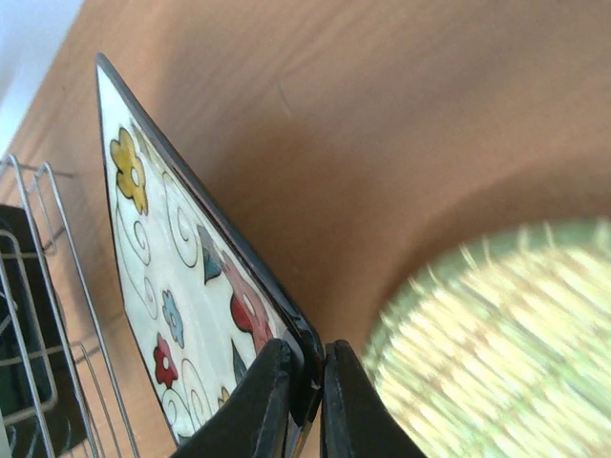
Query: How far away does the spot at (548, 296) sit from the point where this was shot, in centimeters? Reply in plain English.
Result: The distance between the lens and the spot at (548, 296) is 13.5 centimetres.
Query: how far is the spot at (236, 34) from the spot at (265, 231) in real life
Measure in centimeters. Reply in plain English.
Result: Measured point to point, the spot at (265, 231) and the spot at (236, 34) are 12.0 centimetres apart.
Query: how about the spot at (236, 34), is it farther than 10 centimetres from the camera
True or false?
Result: true
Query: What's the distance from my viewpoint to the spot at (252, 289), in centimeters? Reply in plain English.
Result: The depth of the spot at (252, 289) is 10.2 centimetres.
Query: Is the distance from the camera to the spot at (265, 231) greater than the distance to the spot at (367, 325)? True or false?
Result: true
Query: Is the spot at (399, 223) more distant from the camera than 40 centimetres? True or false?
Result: false
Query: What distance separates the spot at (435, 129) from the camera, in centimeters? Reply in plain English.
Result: The spot at (435, 129) lies at roughly 16.4 centimetres from the camera.
